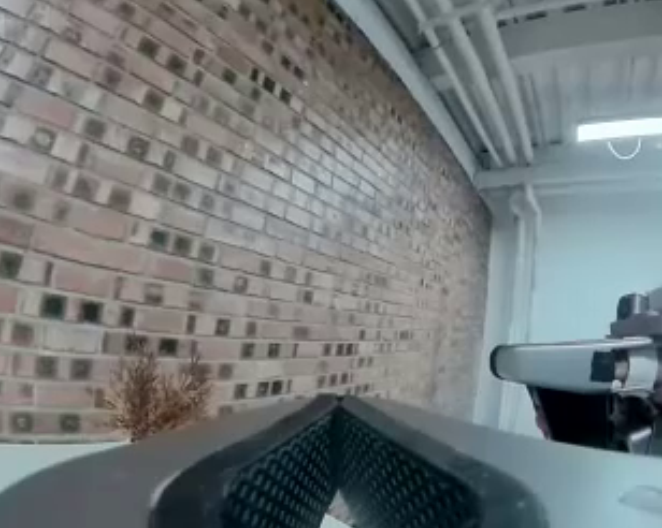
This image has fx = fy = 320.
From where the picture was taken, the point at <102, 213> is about 22.9 inches away.
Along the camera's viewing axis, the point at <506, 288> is 120.0 inches out.
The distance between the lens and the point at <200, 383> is 22.5 inches.
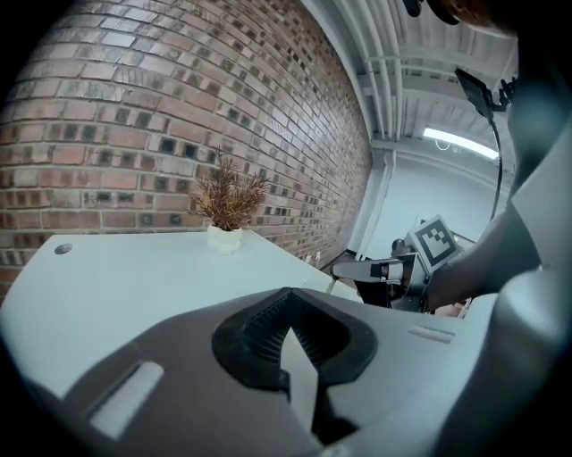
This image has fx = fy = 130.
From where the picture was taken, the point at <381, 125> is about 62.3 inches away.
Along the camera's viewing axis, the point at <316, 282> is 15.3 inches out.
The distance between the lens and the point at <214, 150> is 16.3 inches.
